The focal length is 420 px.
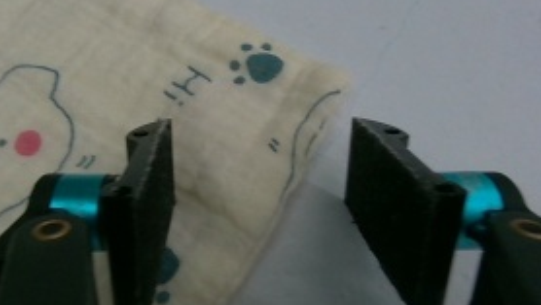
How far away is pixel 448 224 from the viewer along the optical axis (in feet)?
0.226

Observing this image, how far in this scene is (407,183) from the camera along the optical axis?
2.89 inches

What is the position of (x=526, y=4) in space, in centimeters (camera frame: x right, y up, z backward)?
(8.5, 5.0, -15.1)

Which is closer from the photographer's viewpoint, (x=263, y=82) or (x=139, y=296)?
(x=139, y=296)

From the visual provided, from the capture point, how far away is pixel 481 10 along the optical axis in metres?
0.149

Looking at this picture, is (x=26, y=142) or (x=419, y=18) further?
(x=419, y=18)

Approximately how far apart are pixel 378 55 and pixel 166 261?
89 mm

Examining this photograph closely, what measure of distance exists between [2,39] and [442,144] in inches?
5.51

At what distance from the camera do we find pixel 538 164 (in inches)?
4.77

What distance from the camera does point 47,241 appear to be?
5.9 cm

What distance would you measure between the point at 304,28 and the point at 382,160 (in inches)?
2.86

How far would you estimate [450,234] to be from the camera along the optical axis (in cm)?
6.9

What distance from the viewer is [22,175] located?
107 mm

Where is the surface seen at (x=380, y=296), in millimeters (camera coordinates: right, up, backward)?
(24, -33, -101)

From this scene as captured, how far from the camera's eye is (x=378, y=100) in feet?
0.419

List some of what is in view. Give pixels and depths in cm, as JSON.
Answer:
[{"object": "cloth", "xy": [0, 70], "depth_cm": 12.3}]

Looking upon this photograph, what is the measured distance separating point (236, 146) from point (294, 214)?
0.080ft

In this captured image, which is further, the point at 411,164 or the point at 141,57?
the point at 141,57
